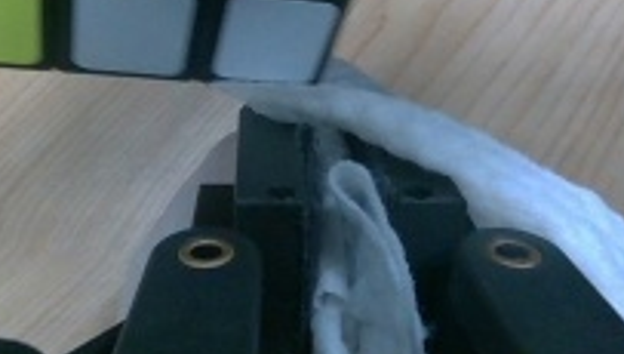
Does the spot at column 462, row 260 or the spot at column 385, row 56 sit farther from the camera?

The spot at column 385, row 56

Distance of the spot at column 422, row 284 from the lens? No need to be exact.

Around 8 centimetres

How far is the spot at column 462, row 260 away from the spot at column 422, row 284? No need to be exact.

Around 1 centimetre

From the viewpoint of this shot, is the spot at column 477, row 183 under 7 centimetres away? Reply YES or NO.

NO

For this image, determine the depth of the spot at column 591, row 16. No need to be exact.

Around 24 centimetres

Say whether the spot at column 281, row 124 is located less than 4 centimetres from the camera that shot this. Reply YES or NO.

NO

